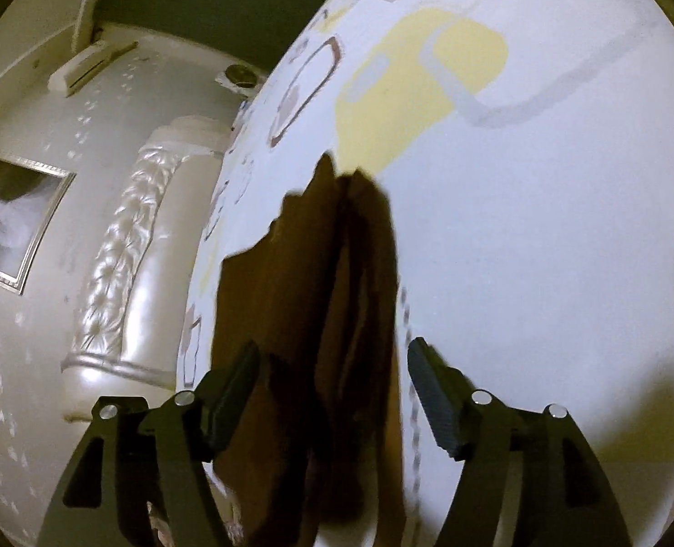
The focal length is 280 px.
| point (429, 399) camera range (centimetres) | 8.6 |
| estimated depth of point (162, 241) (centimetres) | 110.3 |
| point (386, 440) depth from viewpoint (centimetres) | 12.4 |
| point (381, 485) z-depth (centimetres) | 11.4 |
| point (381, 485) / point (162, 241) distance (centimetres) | 131.3 |
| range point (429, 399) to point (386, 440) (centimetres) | 5.7 |
